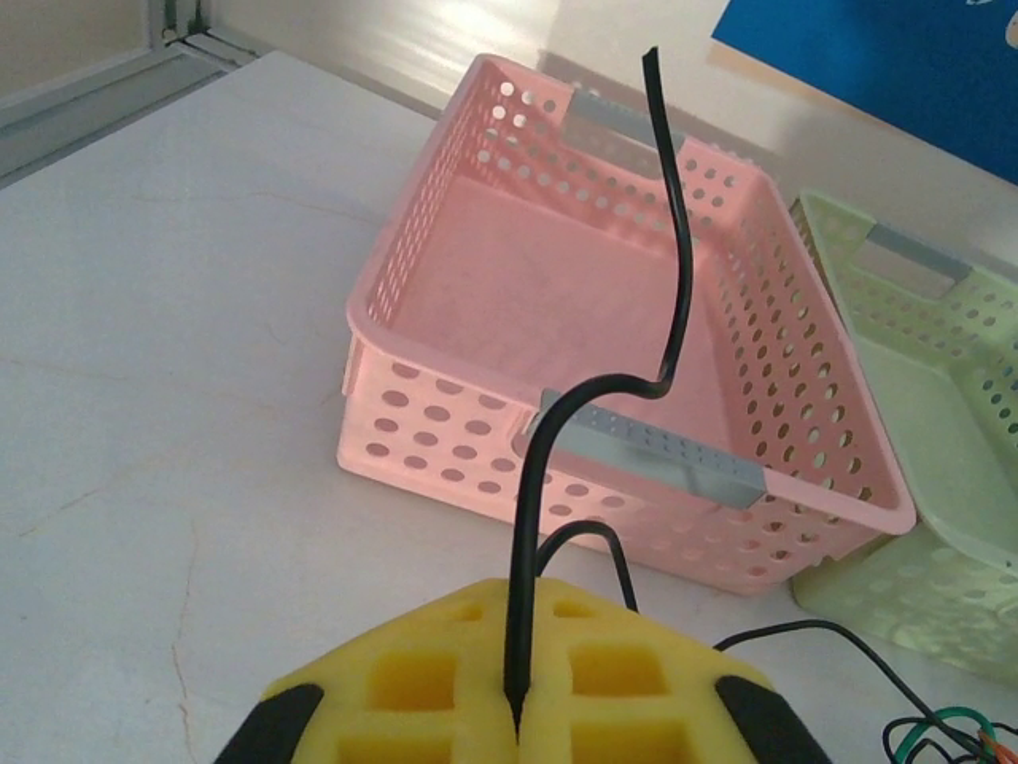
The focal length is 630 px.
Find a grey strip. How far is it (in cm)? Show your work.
Location: (602, 436)
Edge pixels: (656, 480), (672, 433)
Size in the image = sqrt((672 - 656)**2 + (480 - 433)**2) = 50 px
Real size ~ 1.6 cm
Distance from the camera = focal length * real size / size in the image = 630 * 1.6 / 50 = 20.2 cm
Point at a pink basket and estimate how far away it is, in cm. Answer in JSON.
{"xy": [517, 279], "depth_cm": 37.4}
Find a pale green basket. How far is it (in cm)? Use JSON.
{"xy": [931, 319], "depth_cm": 46.5}
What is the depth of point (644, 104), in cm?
48.7
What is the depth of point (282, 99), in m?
0.43
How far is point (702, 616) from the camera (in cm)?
25.9
